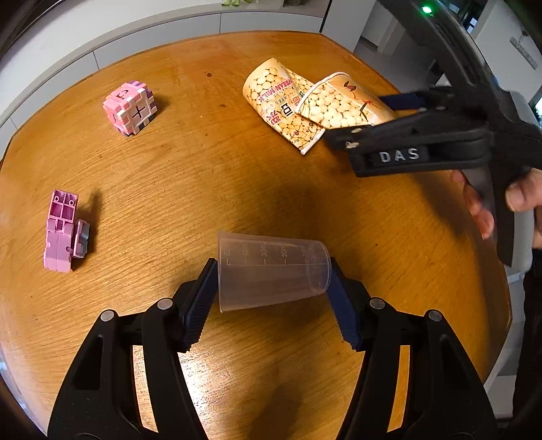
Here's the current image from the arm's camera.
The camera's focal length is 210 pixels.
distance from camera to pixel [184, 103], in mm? About 168 millimeters.
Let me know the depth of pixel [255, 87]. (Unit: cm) About 14.6 centimeters.
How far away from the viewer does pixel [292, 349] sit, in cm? About 10.5 centimeters.
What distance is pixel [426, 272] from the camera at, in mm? About 136 millimeters.
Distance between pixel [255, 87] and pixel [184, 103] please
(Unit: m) About 0.074 meters.
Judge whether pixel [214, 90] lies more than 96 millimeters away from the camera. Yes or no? Yes.
